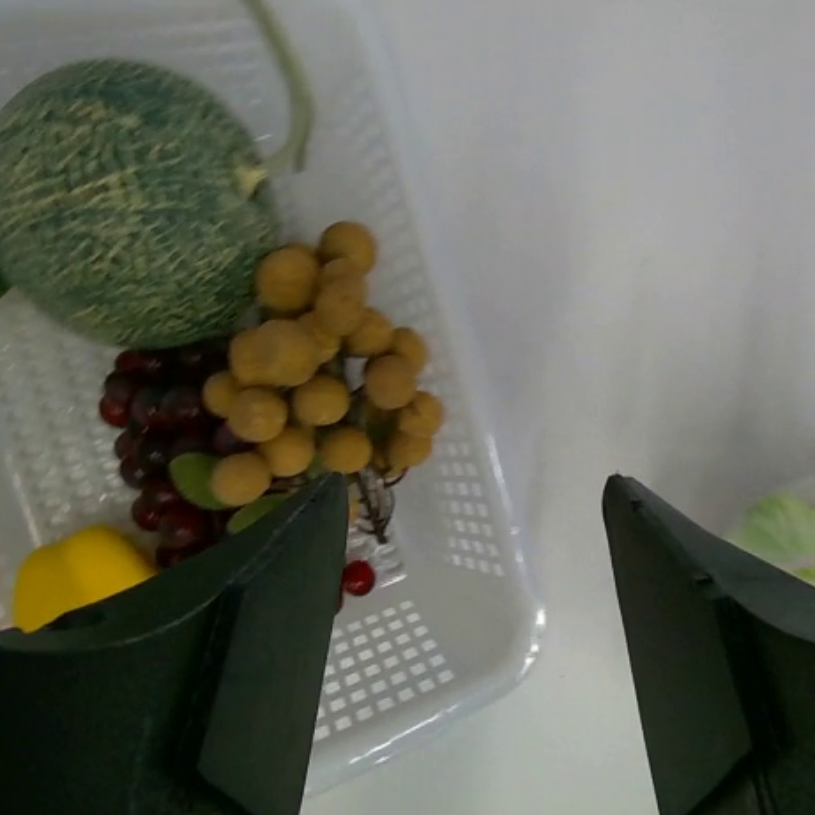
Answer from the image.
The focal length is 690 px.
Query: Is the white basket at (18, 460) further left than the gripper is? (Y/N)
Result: Y
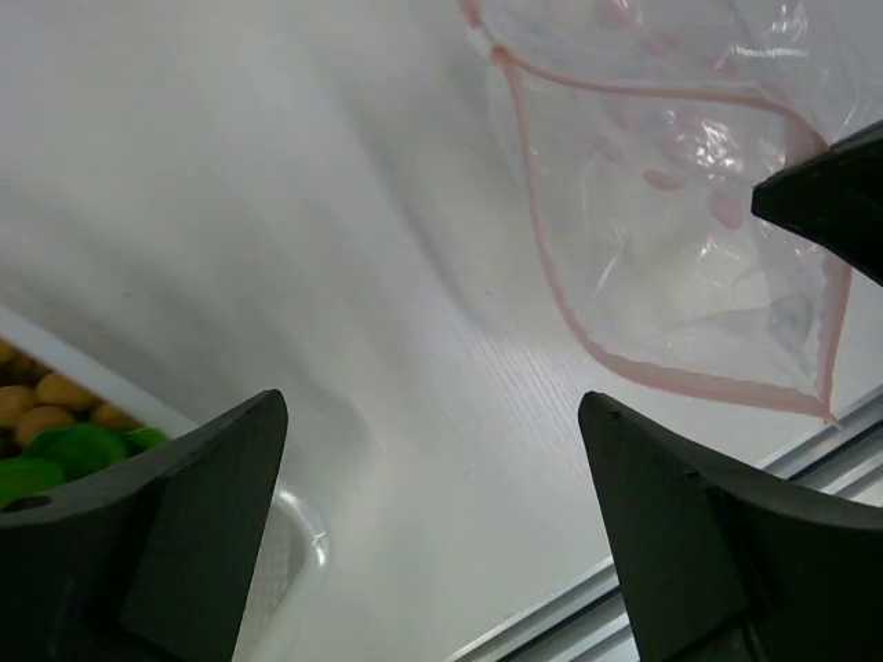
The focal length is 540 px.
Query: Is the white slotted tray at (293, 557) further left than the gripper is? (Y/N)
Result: Y
